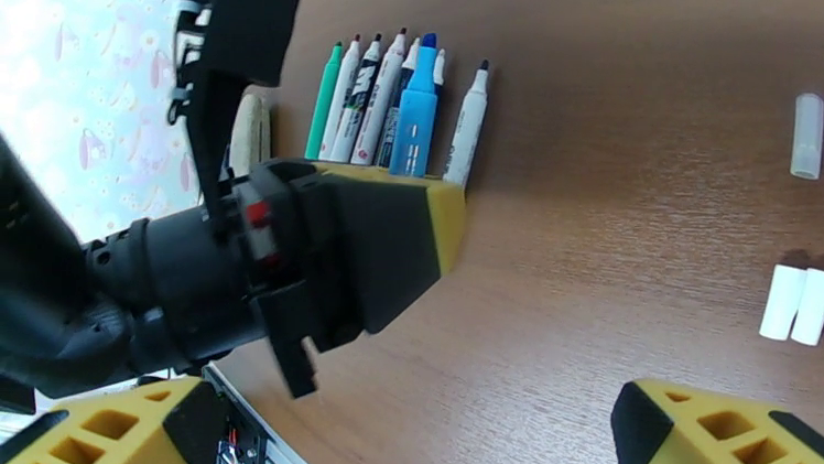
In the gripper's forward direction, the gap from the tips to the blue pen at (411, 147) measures 23.6 centimetres.
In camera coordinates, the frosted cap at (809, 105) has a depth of 14.9 centimetres.
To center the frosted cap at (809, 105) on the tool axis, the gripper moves 16.8 centimetres to the right and 4.4 centimetres up.
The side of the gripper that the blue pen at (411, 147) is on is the left.
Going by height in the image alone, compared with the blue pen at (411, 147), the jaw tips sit lower.
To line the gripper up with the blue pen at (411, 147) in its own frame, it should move 1.4 centimetres to the left and 4.6 centimetres down.
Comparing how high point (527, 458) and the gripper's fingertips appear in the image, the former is lower.
